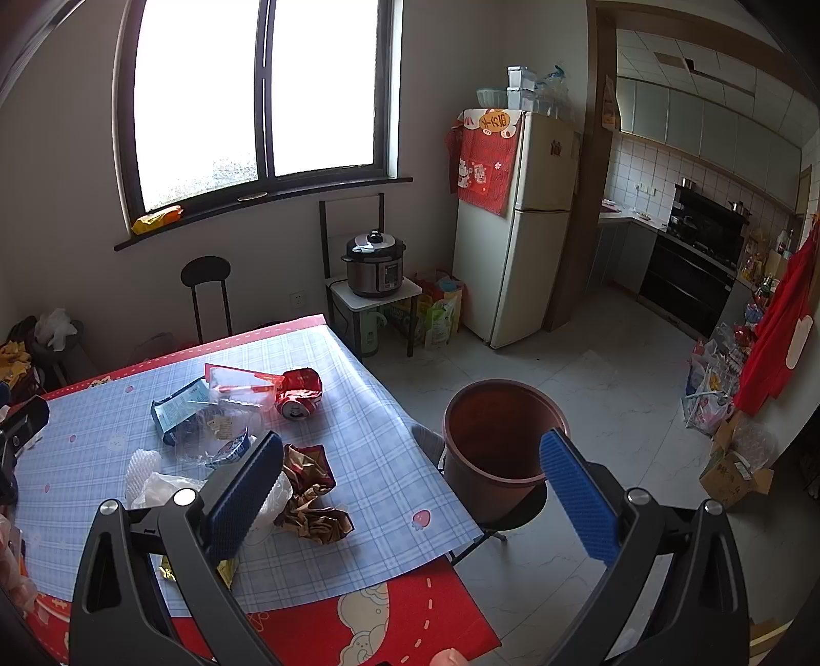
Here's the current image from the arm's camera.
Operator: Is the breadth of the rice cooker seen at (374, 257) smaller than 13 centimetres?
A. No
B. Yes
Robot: A
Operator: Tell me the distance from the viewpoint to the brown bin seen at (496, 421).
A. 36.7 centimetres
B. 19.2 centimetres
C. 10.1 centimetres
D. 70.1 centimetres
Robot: D
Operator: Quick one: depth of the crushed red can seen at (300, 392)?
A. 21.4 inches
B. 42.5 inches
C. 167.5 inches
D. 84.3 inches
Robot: A
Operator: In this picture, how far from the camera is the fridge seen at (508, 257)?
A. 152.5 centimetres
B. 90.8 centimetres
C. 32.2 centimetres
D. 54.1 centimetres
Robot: A
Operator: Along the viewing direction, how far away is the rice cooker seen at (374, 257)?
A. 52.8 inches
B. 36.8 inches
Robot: A
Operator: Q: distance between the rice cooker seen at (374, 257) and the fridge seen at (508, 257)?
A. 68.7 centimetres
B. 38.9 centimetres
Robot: A
